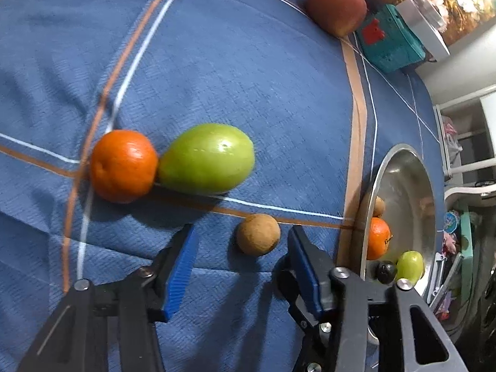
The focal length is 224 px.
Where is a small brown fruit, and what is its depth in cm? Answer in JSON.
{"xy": [258, 233], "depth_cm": 12.3}
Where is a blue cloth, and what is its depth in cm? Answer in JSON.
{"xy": [237, 78], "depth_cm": 15.1}
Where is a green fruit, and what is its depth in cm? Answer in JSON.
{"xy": [206, 163], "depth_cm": 10.0}
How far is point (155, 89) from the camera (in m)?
0.125
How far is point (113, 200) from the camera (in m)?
0.095
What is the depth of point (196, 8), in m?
0.146
